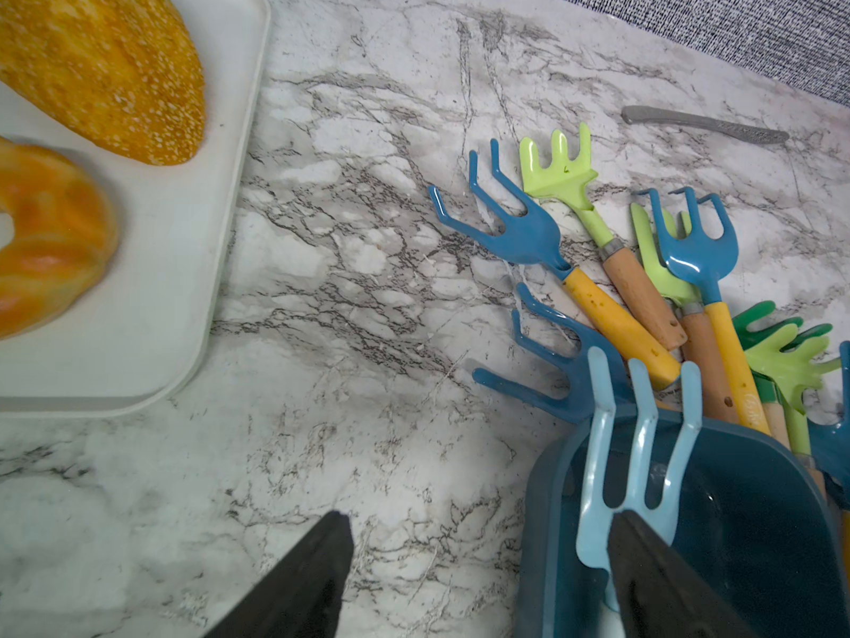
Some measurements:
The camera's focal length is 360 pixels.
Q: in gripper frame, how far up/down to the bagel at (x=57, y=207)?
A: Up: 5.7 centimetres.
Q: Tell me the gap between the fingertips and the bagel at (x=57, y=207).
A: 24.7 centimetres.
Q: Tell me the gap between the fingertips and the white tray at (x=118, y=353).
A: 21.0 centimetres.
